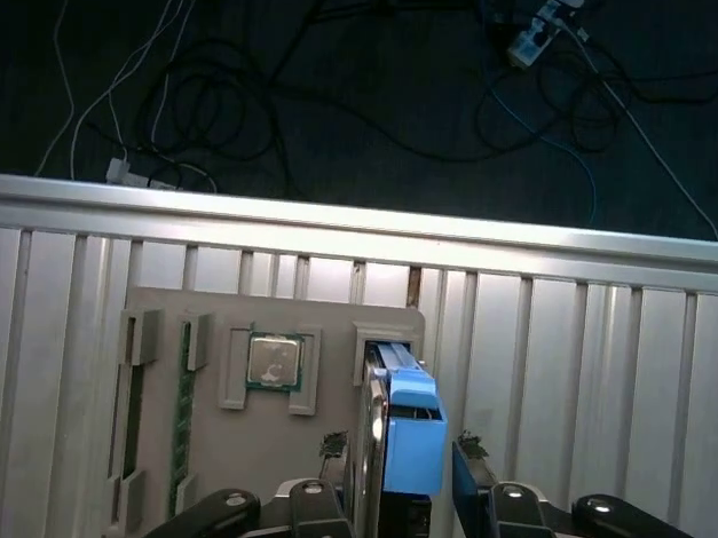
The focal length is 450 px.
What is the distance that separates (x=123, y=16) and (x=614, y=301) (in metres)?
1.35

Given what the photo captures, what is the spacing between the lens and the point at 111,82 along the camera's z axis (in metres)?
1.17

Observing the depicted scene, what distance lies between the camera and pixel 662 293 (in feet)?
1.06

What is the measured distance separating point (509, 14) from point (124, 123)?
3.341ft

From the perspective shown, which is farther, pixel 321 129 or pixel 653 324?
pixel 321 129

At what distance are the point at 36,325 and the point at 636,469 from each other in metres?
0.44

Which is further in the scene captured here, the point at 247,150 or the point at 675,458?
the point at 247,150

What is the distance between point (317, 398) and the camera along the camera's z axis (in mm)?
308

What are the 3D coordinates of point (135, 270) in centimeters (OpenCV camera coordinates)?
(-15.9, 0.1, 32.1)

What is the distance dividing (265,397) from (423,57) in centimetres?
107.5

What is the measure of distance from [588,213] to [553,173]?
0.443ft

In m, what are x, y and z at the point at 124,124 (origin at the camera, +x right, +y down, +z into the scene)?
(-0.608, -0.375, 1.165)

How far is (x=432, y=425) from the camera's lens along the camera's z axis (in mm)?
160

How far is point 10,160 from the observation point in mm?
1171

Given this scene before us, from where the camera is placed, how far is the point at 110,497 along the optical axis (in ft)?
0.94

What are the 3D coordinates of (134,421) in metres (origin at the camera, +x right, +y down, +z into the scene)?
(-0.152, 0.103, 0.302)

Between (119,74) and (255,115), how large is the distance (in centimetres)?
37.8

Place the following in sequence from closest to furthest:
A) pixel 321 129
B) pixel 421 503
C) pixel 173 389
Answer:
1. pixel 421 503
2. pixel 173 389
3. pixel 321 129

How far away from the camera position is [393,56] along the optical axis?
115.3 centimetres

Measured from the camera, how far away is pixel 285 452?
30.8 cm

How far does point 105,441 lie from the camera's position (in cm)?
31.2

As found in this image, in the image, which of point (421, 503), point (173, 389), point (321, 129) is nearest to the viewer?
point (421, 503)
